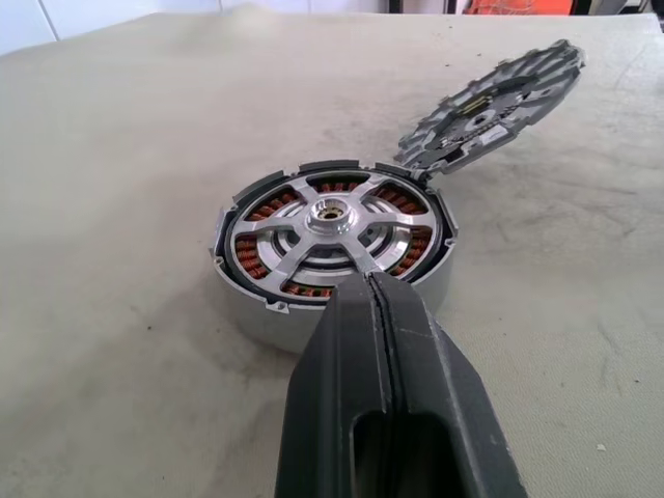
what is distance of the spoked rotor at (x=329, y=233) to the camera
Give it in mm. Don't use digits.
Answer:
one hundred thirty-seven millimetres
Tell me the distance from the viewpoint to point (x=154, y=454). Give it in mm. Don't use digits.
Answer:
one hundred four millimetres
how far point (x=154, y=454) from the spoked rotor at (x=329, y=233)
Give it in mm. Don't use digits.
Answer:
eighty millimetres
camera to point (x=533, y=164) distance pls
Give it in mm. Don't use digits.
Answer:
two hundred ten millimetres
